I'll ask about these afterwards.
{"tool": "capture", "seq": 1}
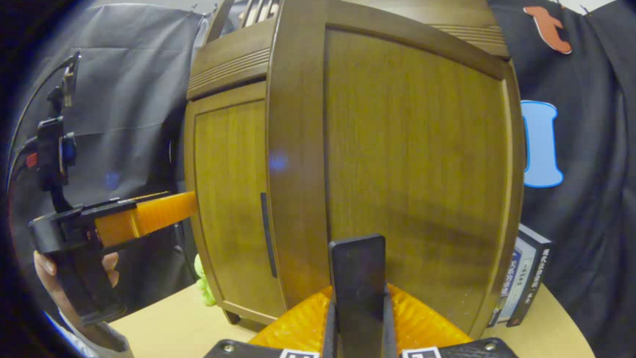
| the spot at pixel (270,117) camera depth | 10 cm. |
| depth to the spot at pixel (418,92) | 12 cm. |
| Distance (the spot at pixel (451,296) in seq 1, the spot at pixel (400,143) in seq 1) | 14 cm. |
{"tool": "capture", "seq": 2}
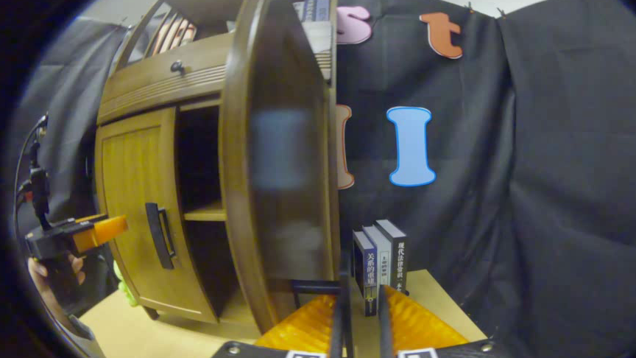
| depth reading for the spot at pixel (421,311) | 9 cm. |
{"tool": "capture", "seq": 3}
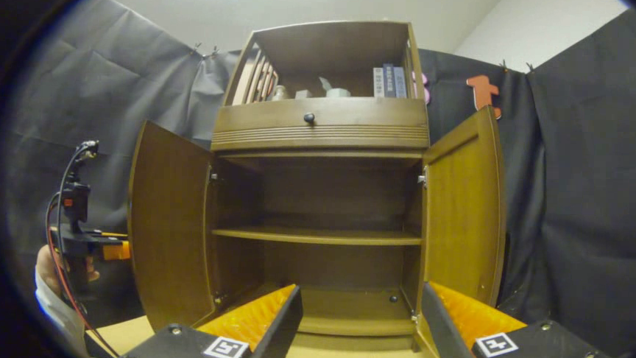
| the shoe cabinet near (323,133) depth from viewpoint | 55 cm. |
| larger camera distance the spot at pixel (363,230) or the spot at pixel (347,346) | The spot at pixel (363,230). |
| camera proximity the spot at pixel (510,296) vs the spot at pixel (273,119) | The spot at pixel (273,119). |
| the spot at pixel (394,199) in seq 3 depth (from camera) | 87 cm. |
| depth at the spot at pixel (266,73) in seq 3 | 90 cm. |
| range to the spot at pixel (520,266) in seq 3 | 77 cm. |
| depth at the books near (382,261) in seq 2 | 49 cm. |
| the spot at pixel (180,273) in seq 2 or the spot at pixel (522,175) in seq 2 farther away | The spot at pixel (522,175) in seq 2. |
